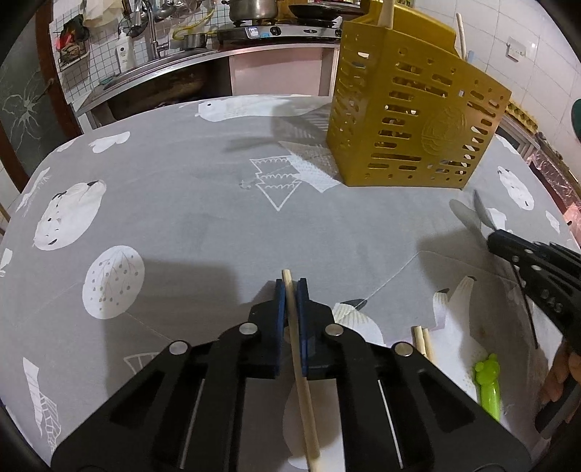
> What's the 3D distance the spot at pixel (447, 211) to the spot at pixel (255, 71)? I need it in centimeters. Number only.
96.8
> What's the 3D distance the spot at pixel (268, 113) to the spot at pixel (341, 62)? I need it in centimeters. Number only.
11.6
> What's the 3D distance the spot at pixel (201, 297) to the spot at pixel (368, 109)? I need it in centimeters. Number only.
15.7
